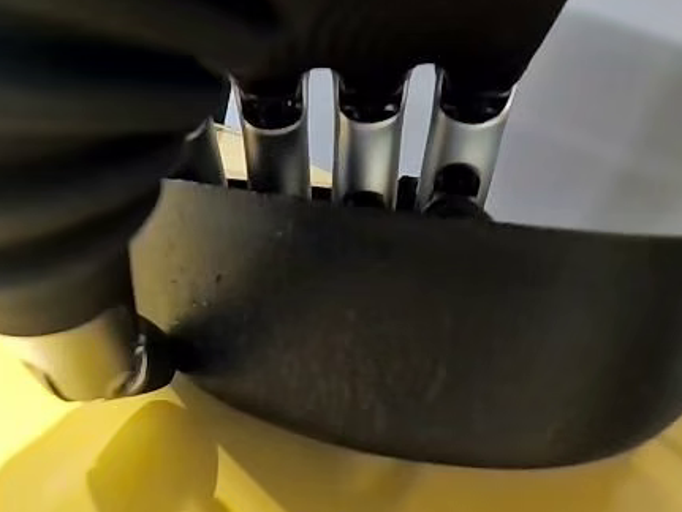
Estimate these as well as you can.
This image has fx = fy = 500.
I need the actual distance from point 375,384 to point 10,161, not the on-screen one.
approx. 74mm
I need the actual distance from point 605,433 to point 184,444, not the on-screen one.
approx. 116mm
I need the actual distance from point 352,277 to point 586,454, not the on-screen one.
approx. 63mm
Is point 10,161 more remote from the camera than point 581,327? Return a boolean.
false
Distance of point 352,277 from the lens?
approx. 94mm
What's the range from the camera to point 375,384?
approx. 101mm
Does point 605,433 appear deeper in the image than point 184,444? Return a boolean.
false
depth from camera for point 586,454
approx. 103mm
